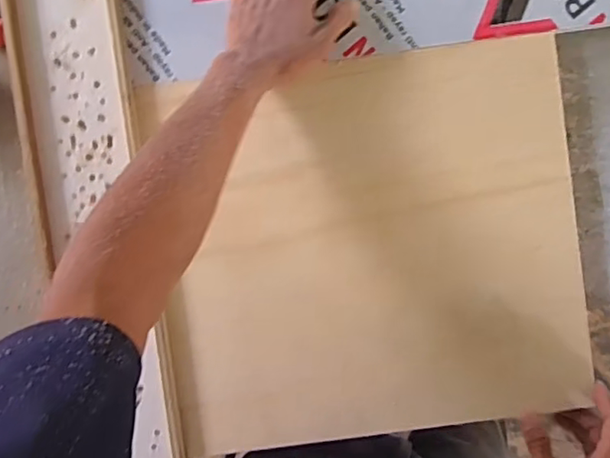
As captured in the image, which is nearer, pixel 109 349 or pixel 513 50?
pixel 109 349

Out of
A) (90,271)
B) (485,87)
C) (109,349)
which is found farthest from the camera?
(485,87)

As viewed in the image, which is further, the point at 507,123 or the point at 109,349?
the point at 507,123

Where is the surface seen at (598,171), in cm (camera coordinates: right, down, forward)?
(29.8, -5.8, 57.0)

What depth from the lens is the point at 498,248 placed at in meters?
0.560

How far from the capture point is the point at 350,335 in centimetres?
58.1

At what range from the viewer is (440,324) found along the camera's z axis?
0.571 metres

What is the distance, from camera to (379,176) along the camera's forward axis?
56.6 cm

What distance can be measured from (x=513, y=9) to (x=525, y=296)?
279 millimetres

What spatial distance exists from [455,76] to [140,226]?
33.2 cm

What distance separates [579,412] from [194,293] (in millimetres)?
409

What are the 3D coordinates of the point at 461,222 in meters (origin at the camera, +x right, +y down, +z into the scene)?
(0.155, -0.006, 0.563)

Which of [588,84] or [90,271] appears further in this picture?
[588,84]

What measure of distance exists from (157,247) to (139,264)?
0.020m

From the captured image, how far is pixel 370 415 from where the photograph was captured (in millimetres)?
578

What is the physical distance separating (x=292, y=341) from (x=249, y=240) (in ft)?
0.360

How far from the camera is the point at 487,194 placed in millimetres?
557

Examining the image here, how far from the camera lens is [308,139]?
1.824 ft

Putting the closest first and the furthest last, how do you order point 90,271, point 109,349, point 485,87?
1. point 109,349
2. point 90,271
3. point 485,87

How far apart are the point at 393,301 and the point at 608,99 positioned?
299mm

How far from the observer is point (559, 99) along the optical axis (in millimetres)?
554

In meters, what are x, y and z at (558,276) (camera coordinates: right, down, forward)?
(0.251, 0.046, 0.558)

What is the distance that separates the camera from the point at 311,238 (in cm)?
57.5
